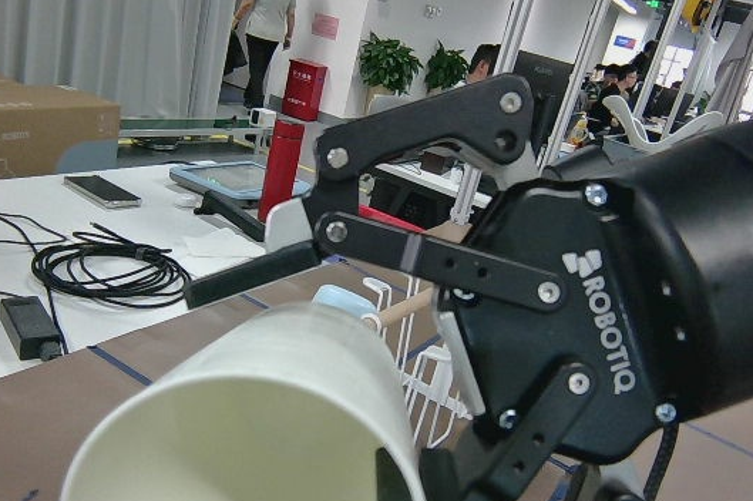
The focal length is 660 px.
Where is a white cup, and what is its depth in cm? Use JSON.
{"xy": [246, 449], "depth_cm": 20.0}
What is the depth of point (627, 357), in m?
0.179
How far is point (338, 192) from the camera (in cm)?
17.6
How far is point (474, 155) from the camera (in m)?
0.182
